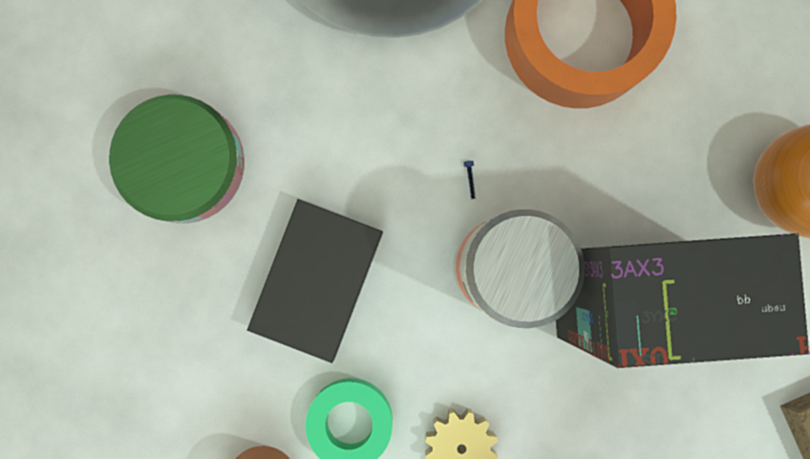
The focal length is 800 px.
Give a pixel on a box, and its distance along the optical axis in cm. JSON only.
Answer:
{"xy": [690, 301], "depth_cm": 40.2}

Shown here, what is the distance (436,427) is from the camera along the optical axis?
542mm

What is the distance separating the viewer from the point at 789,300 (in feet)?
1.319

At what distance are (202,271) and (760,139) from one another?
40.3 centimetres

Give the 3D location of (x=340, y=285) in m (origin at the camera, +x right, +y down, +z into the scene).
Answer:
(-0.043, 0.037, 0.538)

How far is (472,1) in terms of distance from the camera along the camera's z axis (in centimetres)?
54.8

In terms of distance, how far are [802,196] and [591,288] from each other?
16.6 centimetres

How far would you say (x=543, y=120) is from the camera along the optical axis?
0.567 metres

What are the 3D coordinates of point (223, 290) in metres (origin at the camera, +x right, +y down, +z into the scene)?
(-0.127, 0.042, 0.562)

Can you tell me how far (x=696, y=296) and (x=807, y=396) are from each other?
21.7 centimetres

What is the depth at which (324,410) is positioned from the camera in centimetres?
54.0

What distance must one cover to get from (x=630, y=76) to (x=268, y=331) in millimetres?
291

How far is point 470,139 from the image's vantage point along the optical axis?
0.566m

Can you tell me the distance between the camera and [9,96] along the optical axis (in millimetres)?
567

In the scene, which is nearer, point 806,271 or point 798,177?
point 798,177

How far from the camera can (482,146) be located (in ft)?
1.857

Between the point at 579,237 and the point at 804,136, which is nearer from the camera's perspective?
the point at 804,136

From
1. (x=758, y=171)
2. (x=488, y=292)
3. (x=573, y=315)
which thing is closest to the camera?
(x=488, y=292)
